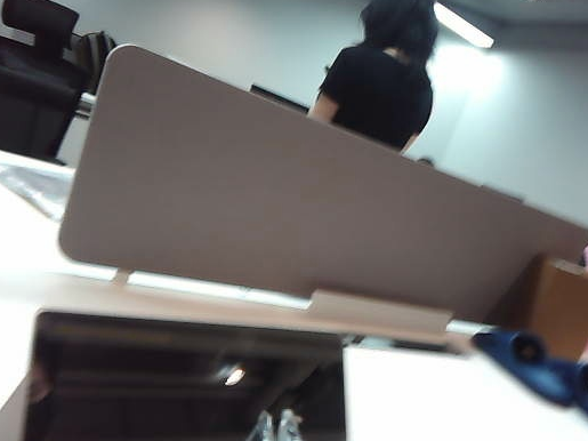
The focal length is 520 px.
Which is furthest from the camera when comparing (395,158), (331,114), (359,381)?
(331,114)

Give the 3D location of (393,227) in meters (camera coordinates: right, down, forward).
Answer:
(0.194, 0.014, 1.000)

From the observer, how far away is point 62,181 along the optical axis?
3.680 feet

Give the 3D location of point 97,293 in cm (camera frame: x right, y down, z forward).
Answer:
(-27.0, 10.0, 73.5)

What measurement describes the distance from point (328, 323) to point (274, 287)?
12.0 centimetres

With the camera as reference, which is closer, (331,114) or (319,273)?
(319,273)

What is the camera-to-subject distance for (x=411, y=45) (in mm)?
1611

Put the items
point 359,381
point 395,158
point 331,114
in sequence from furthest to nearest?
point 331,114 > point 395,158 > point 359,381

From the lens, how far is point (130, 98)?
2.401 ft

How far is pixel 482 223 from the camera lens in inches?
43.37

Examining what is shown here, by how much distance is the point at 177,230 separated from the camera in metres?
0.82

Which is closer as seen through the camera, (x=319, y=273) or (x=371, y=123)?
(x=319, y=273)

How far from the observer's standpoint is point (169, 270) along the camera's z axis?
841 millimetres

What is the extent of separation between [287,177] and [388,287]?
1.136ft

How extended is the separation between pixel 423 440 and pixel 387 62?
1.21m

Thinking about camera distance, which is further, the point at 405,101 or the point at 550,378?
the point at 405,101

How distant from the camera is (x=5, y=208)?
926 millimetres

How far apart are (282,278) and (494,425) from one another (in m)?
0.42

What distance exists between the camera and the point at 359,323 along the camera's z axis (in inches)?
39.25

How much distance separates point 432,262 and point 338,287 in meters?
0.23

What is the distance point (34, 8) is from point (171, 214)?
67.02 inches

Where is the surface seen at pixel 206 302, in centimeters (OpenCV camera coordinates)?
(-14.1, 13.1, 84.0)

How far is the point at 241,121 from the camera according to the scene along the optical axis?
2.642 ft
